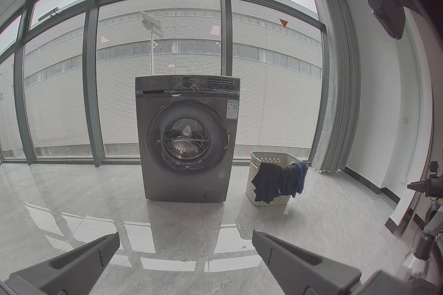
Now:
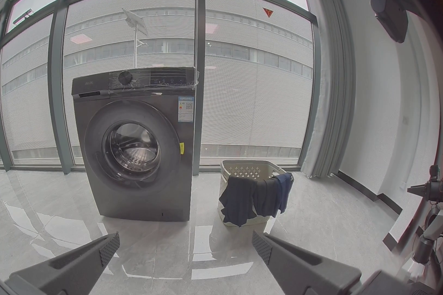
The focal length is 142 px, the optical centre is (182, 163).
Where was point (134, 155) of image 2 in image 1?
[187, 145]
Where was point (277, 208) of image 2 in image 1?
[296, 189]
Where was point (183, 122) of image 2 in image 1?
[230, 119]
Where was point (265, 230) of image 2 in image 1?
[285, 211]
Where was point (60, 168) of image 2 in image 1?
[91, 161]
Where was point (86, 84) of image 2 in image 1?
[151, 83]
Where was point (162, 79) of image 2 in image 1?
[216, 85]
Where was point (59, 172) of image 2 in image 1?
[89, 165]
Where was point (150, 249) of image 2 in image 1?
[198, 224]
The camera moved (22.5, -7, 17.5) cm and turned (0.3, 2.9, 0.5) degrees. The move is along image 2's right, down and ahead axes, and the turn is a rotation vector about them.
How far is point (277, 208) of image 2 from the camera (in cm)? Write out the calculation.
Same point in image 1: (296, 189)
Lens distortion: too large to triangulate
Estimated depth ≈ 66.4 cm
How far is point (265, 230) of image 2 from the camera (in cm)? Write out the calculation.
Same point in image 1: (285, 211)
Lens distortion: too large to triangulate
Estimated depth ≈ 76.2 cm
